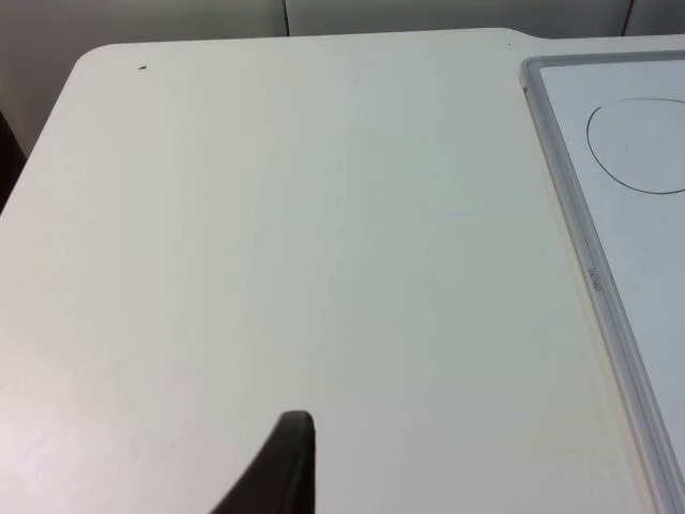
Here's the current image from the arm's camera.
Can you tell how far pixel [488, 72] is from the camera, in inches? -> Approx. 26.9 in.
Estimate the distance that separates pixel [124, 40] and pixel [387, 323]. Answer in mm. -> Approx. 563 mm.
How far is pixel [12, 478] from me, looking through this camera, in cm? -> Approx. 41.7 cm.
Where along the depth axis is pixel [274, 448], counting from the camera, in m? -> Approx. 0.098 m.
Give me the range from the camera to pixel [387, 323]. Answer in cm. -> Approx. 47.8 cm.
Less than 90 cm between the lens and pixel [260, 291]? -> Yes.
